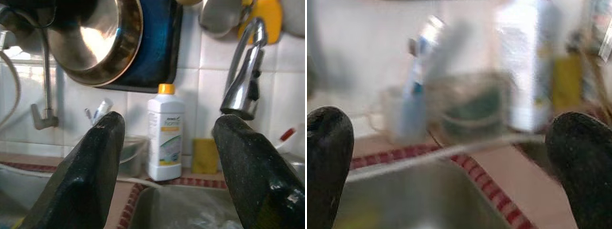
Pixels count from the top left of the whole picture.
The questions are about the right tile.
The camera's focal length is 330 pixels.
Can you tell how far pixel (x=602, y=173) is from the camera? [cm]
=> 7.9 cm.
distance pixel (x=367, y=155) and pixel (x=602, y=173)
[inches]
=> 16.7 in.
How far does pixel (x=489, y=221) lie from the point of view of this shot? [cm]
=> 38.6 cm.
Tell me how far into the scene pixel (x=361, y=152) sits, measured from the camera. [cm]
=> 47.6 cm.
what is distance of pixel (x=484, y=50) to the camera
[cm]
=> 54.9 cm.
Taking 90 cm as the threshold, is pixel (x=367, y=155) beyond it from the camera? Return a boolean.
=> False
